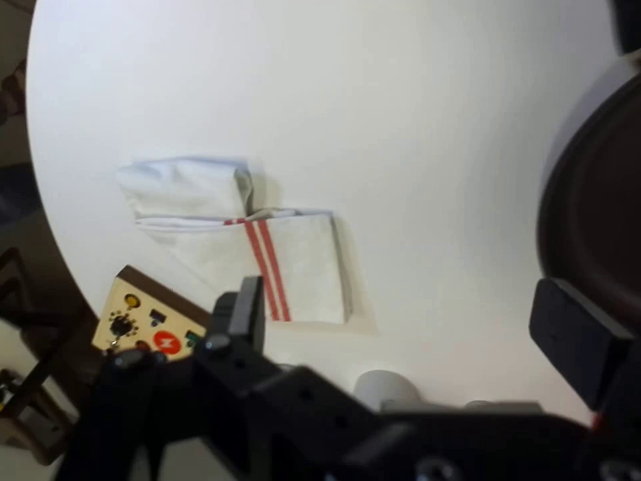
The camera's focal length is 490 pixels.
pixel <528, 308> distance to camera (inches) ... 21
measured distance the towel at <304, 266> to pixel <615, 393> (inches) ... 19
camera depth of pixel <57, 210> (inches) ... 25
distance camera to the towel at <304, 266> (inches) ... 23
